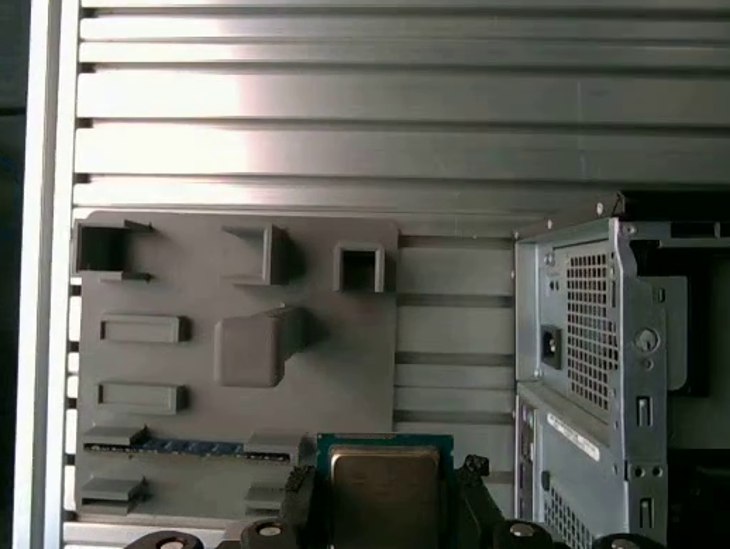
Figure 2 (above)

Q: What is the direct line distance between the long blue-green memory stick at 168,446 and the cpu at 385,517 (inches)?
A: approximately 10.3 inches
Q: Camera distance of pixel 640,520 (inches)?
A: approximately 8.3 inches
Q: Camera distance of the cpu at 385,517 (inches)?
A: approximately 5.9 inches
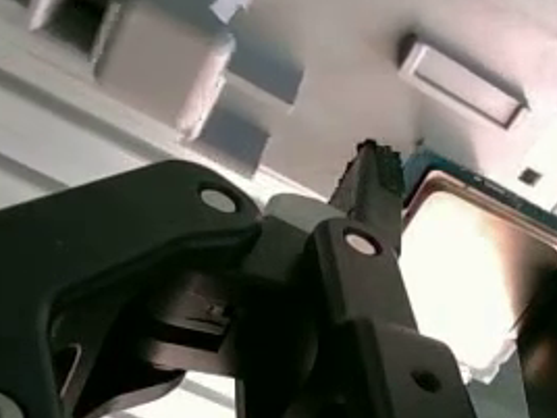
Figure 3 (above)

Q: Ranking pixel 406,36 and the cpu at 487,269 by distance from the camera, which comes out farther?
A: pixel 406,36
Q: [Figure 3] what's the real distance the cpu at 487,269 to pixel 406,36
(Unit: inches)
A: approximately 8.9 inches
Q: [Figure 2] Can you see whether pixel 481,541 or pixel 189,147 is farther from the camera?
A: pixel 189,147
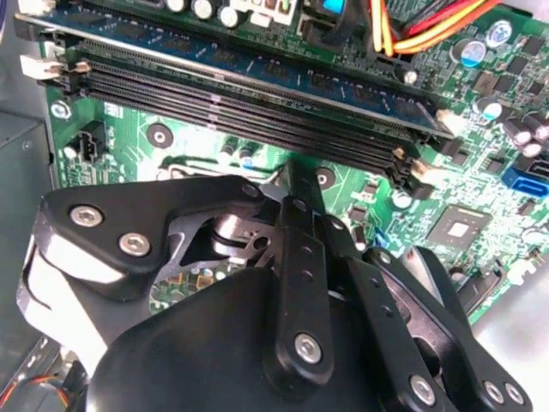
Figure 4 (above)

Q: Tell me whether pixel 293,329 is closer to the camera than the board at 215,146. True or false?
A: true
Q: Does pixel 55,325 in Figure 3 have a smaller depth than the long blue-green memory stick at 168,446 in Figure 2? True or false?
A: true
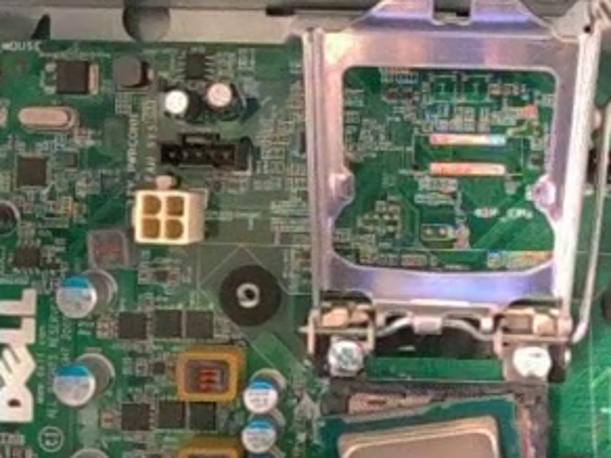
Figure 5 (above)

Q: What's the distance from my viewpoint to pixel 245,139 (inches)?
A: approximately 6.4 inches
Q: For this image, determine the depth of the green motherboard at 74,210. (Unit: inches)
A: approximately 6.7 inches
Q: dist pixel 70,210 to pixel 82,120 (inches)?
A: approximately 0.7 inches
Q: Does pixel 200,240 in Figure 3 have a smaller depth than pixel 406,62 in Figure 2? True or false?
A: true
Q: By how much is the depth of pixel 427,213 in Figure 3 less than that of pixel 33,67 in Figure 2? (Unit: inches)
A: 9.9 inches
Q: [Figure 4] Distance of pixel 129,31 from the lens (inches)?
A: approximately 4.2 inches
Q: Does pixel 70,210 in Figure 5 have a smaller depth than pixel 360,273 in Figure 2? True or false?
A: true
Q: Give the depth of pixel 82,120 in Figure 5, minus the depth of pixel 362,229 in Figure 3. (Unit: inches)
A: 2.0 inches
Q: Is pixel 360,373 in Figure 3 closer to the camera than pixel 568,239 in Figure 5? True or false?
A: true
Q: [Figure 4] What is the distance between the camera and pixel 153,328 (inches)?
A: approximately 2.5 inches
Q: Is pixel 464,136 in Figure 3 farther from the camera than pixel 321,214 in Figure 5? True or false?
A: true
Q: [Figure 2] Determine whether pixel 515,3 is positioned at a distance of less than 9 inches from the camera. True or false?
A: false
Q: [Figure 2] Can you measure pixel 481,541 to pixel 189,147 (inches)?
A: approximately 13.6 inches
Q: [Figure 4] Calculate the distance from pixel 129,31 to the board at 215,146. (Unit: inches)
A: approximately 2.2 inches
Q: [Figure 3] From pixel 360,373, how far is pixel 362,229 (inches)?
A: approximately 1.3 inches
